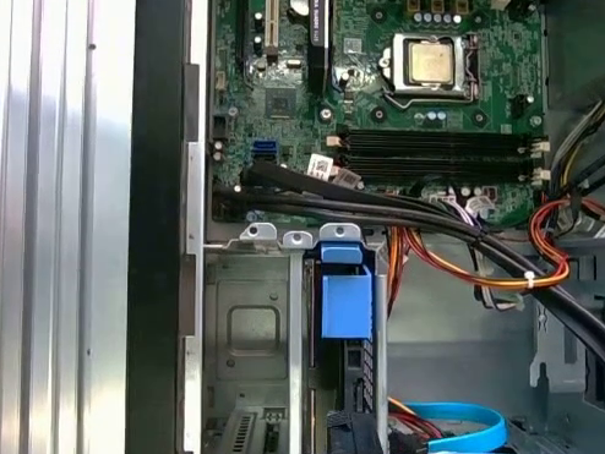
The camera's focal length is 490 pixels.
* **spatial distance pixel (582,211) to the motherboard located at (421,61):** 6 in
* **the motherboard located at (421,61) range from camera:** 14 in
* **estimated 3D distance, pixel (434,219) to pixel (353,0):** 7 in
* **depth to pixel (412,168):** 14 in
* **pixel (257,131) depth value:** 14 in
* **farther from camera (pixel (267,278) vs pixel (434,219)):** pixel (267,278)
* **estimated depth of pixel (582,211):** 13 in
